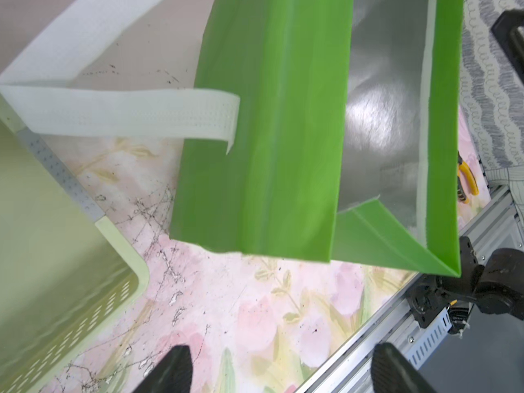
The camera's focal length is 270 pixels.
What's the forward offset of the white strap handle at pixel (190, 113) from the fingertips along the tool axis, in inches?
Answer: Around 3.4 inches
Estimate the gripper-frame move that brings the fingertips to the bag at pixel (334, 177). [inches]
Answer: Right 0.8 inches, up 2.0 inches and forward 1.3 inches
Robot, is the pale green basket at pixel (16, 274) under 6.4 inches from your finger tips? (Y/N)
Answer: N
Before grasping the white strap handle at pixel (190, 113), what lateral and vertical alignment move is needed, in inches?
Answer: Left 1.9 inches and up 2.5 inches
